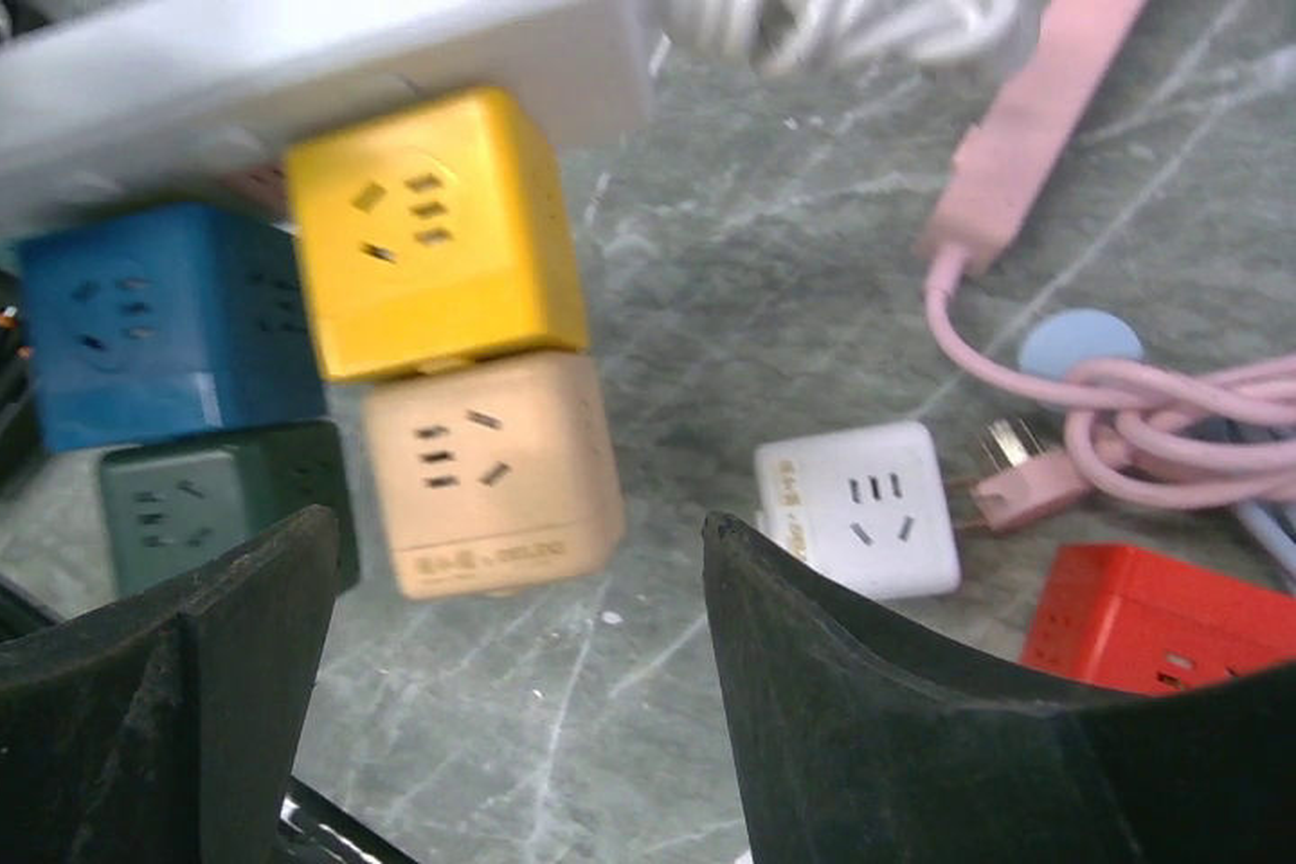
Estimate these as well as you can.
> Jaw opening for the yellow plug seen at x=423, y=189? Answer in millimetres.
roughly 66 millimetres
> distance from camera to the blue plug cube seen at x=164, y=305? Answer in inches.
roughly 7.9 inches
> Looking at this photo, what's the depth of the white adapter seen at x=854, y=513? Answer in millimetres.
roughly 256 millimetres
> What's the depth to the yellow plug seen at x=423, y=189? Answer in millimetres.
roughly 181 millimetres
